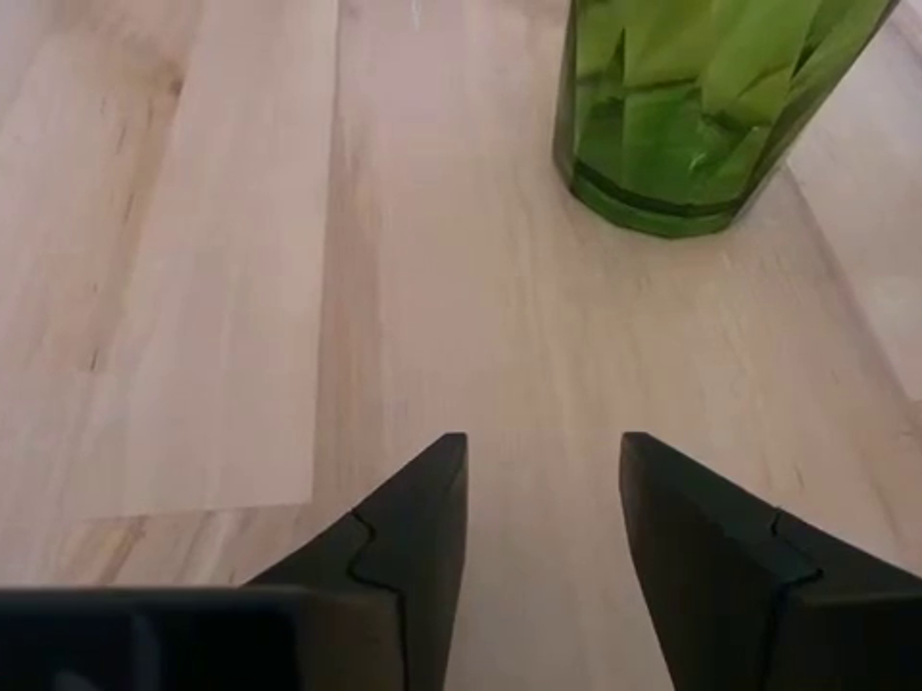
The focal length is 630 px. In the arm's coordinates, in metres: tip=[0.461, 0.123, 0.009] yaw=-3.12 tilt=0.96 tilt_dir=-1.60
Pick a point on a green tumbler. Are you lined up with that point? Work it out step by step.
Green tumbler: pixel (698, 79)
Going straight down, the gripper lands at: (538, 501)
Gap right in the image ≈ 0.032 m
Gap up in the image ≈ 0.076 m
Image right, in the arm's axes = (cos(yaw), sin(yaw)) = (cos(-3.12), sin(-3.12)) = (-1.000, -0.022)
Image up, in the arm's axes = (-sin(yaw), cos(yaw)) = (0.022, -1.000)
Move = gap right × image right + gap up × image up = 0.032 × (-1.000, -0.022) + 0.076 × (0.022, -1.000) = (-0.030, -0.077) m
Goal = tip + move = (0.461, 0.123) + (-0.030, -0.077) = (0.431, 0.046) m
Distance to move = √((-0.030)² + (-0.077)²) = 0.083 m
Lined up (within 0.02 m)? 0.083 ≥ 0.02, so no
